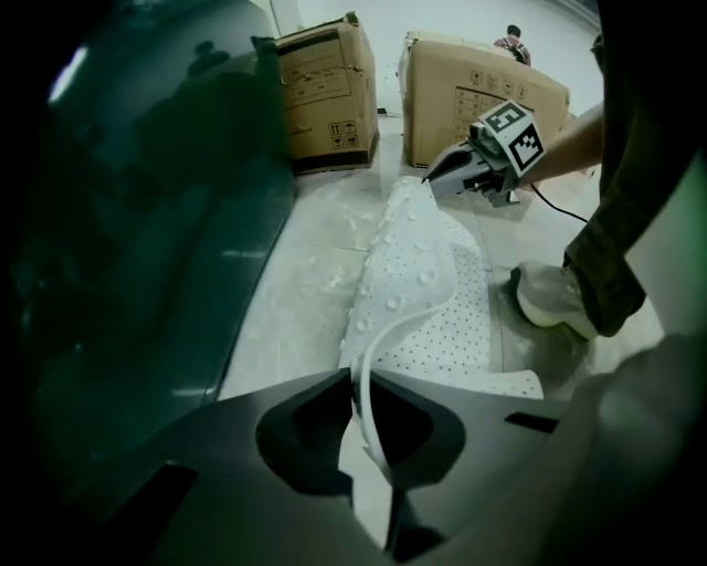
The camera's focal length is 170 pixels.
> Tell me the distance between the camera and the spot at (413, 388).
About 7.7 cm
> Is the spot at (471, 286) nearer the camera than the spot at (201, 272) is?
No
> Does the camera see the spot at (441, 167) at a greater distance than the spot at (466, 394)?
Yes
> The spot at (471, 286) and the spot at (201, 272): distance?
About 42.1 cm
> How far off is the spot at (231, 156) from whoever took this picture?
About 19.1 cm
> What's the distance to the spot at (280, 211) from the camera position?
About 39.9 cm
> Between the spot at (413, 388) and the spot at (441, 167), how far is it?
About 31.9 cm
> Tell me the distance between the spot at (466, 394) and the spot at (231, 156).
About 38.3 cm
